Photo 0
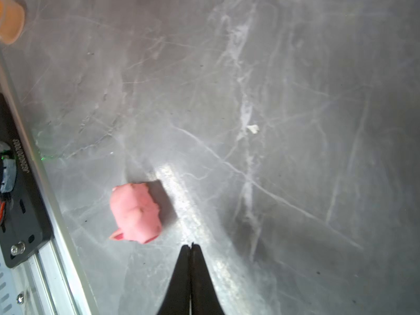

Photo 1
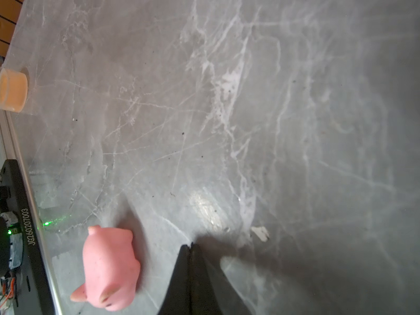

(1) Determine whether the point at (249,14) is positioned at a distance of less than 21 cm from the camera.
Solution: yes
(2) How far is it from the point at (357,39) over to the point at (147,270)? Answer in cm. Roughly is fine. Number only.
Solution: 15
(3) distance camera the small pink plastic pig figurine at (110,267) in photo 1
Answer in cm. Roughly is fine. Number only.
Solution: 10
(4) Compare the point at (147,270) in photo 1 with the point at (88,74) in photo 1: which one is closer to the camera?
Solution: point at (147,270) in photo 1
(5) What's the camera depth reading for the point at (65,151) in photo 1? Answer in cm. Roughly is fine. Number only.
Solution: 16
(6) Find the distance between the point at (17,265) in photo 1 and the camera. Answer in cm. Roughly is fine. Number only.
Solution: 17
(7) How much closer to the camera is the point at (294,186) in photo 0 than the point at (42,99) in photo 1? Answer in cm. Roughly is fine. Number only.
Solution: 6
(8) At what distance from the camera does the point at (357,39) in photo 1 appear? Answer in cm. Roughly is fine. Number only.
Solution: 7
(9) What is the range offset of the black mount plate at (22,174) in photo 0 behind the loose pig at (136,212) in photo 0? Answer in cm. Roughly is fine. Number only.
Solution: 6
